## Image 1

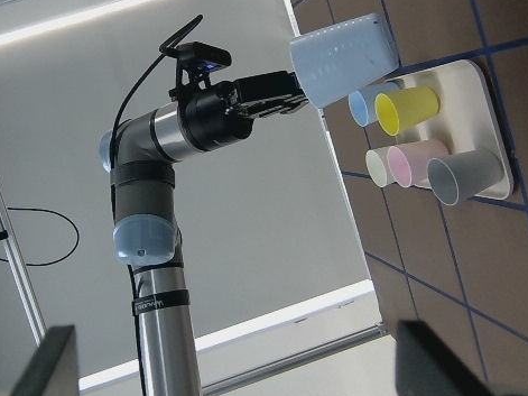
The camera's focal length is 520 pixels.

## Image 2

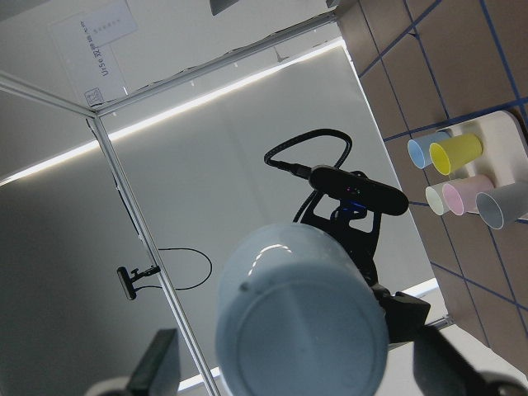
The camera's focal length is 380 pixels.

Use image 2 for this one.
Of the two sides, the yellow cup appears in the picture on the right.
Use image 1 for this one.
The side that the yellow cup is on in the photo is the right.
